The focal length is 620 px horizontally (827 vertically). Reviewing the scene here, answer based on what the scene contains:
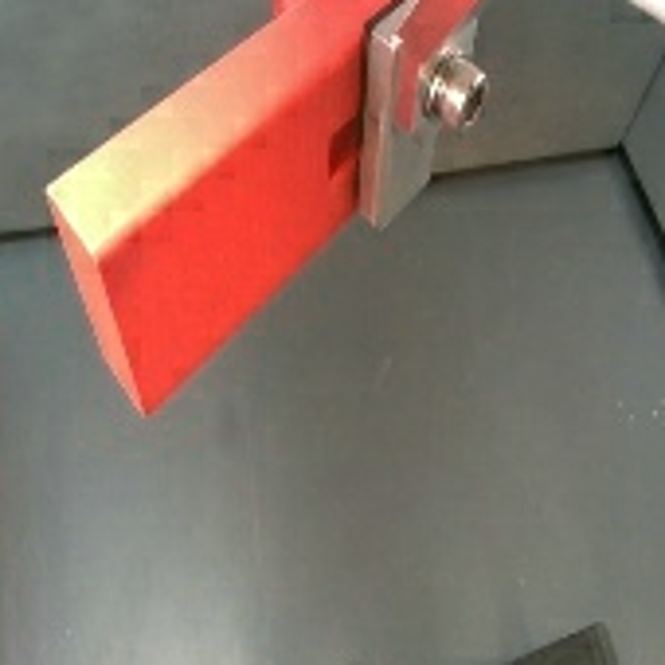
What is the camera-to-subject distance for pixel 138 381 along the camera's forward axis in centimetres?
11.7

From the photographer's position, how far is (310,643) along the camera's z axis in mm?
270

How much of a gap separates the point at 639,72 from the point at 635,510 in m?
0.204

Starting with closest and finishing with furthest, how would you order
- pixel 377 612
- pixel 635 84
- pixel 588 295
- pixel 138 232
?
pixel 138 232 < pixel 377 612 < pixel 588 295 < pixel 635 84

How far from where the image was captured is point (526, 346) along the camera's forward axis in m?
0.334

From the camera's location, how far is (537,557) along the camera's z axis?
289mm

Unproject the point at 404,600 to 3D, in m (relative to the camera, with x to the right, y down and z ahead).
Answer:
(0.032, 0.089, 0.279)

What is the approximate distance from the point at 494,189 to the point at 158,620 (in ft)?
0.854

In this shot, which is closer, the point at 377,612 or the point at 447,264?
the point at 377,612

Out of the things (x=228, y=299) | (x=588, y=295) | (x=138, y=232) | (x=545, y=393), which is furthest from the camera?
(x=588, y=295)

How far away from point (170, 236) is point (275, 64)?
3.3 cm

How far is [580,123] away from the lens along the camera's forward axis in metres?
0.377

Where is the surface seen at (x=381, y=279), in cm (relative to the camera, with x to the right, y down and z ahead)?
(2.7, -2.3, 34.6)

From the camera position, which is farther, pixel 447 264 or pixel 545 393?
pixel 447 264

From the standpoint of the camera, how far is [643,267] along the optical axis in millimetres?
358

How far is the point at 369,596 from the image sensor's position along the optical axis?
279 mm

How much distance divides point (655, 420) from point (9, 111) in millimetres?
366

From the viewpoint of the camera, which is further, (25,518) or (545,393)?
(545,393)

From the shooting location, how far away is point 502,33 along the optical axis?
35.5 centimetres

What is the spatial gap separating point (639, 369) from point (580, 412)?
4.2 centimetres

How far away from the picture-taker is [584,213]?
1.220ft

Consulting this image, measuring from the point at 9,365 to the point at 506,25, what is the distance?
1.023 ft

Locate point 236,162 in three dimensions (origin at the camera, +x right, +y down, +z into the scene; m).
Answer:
(-0.017, -0.023, 0.109)
